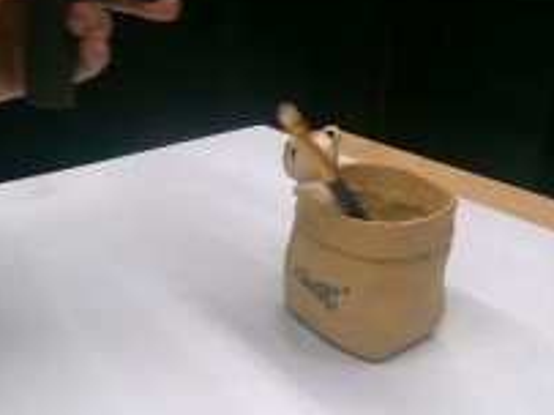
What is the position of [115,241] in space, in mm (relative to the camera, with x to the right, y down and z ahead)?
(-114, 24, 411)

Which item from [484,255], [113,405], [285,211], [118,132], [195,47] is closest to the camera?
[113,405]

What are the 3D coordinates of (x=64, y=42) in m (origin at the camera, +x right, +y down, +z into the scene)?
(-0.095, -0.074, 0.256)

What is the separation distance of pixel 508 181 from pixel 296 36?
26.09 inches

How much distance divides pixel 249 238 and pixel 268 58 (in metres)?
0.978

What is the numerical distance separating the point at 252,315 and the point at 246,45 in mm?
1022

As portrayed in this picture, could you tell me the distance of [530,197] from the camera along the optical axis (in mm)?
537

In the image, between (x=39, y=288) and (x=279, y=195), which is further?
(x=279, y=195)

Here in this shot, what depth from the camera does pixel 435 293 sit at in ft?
0.977

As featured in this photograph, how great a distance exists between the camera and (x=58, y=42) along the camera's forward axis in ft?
0.835

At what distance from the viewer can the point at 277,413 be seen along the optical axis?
0.868ft

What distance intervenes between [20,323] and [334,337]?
172mm

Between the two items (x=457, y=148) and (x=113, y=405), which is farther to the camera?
(x=457, y=148)

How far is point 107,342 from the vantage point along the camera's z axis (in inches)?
12.07

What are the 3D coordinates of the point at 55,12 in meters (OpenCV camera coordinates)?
(-0.095, -0.084, 0.246)

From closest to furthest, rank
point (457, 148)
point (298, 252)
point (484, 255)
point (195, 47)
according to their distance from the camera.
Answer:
point (298, 252) < point (484, 255) < point (195, 47) < point (457, 148)

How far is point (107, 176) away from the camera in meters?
0.524

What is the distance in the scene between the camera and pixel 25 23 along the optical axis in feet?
0.823

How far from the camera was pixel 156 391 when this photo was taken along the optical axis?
0.902 ft

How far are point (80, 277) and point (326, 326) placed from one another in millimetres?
163

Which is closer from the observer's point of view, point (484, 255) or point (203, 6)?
point (484, 255)

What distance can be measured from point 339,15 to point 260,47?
24.5cm

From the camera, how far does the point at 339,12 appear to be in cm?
142.1
